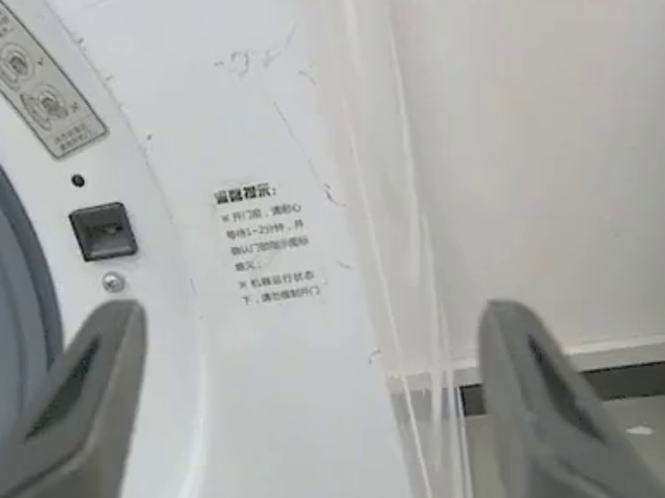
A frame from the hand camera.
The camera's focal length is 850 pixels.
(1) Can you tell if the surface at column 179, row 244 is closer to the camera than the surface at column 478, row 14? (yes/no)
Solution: yes
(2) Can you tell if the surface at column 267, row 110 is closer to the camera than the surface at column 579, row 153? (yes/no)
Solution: yes
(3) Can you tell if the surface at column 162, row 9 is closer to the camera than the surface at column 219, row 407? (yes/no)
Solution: yes
